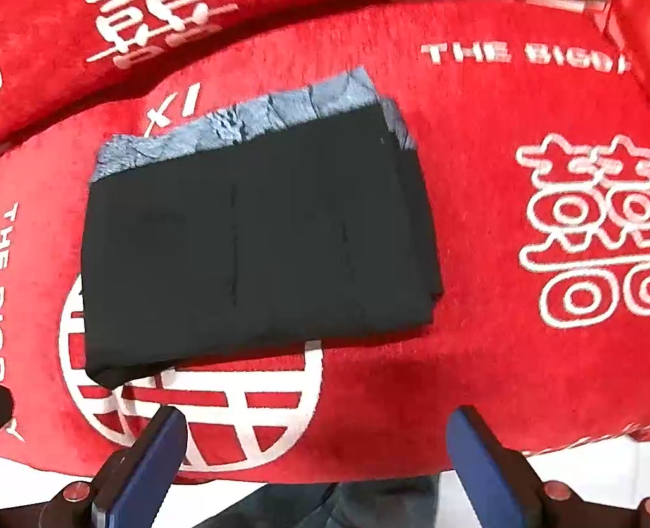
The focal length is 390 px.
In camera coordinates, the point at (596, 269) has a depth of 10.8in.
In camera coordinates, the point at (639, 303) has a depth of 10.4in.
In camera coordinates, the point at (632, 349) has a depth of 10.4in.
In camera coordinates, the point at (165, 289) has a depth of 10.6in.
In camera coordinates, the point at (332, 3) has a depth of 16.1in.
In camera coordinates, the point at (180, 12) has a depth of 14.3in.
